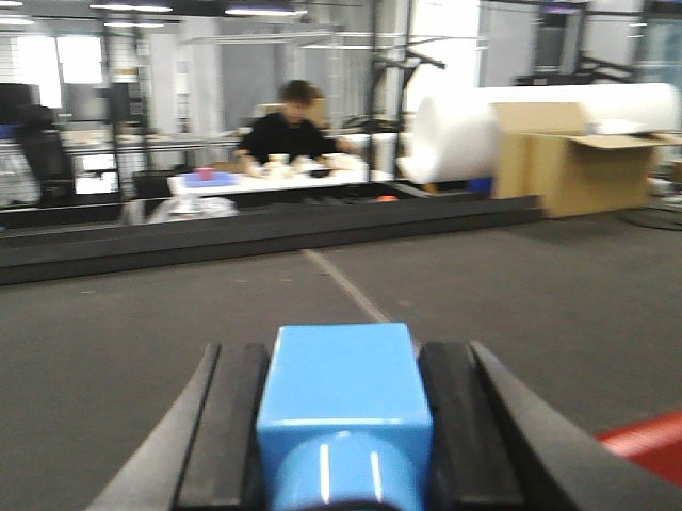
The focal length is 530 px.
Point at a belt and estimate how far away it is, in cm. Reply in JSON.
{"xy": [108, 320], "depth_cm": 92.6}
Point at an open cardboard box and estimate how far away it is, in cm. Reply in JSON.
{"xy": [575, 160], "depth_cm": 147.5}
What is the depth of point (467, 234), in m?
1.409
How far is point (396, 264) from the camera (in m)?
1.192
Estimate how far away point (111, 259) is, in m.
1.172
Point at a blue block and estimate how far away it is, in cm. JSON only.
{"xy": [343, 394], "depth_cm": 9.0}
